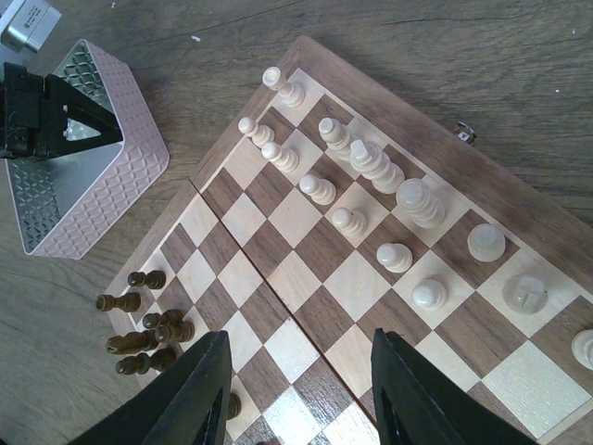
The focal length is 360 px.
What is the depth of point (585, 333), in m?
0.15
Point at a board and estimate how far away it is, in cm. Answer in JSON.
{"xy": [309, 285], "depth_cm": 22.7}
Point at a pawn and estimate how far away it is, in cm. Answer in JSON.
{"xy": [320, 189], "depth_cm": 21.7}
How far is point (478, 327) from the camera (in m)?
0.18
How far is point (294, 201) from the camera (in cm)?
24.4
